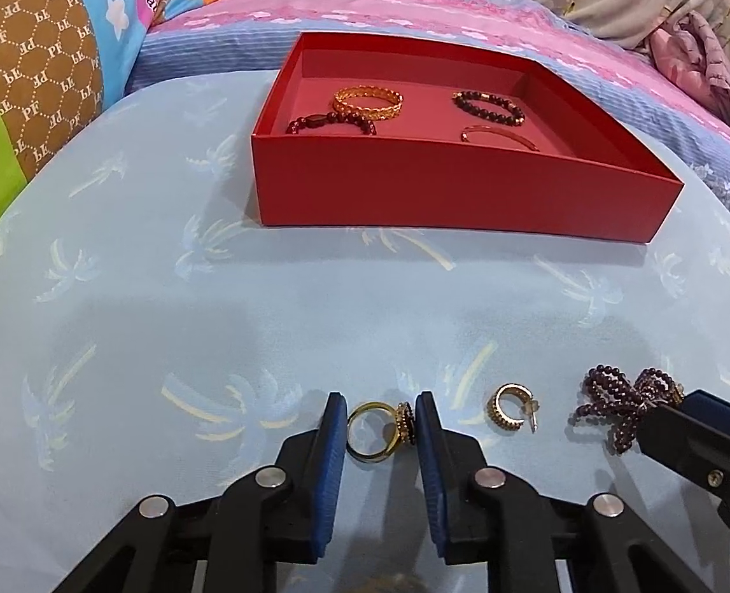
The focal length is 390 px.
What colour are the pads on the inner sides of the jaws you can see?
They are dark blue.

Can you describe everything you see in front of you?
A red box holding four bracelets or bangles sits on a pale blue surface with a palm tree pattern. Nearer to me are a gold-coloured ring between my gripper's jaws, a small hoop earring and a bow-shaped piece made of dark beads, with part of another gripper at the right edge. Behind the box are pink and blue striped fabric and some colourful patterned cloth.

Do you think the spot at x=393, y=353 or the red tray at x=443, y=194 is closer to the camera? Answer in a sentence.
The closer one is the spot at x=393, y=353.

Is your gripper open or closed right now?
The jaws are partly open, with a ring between them.

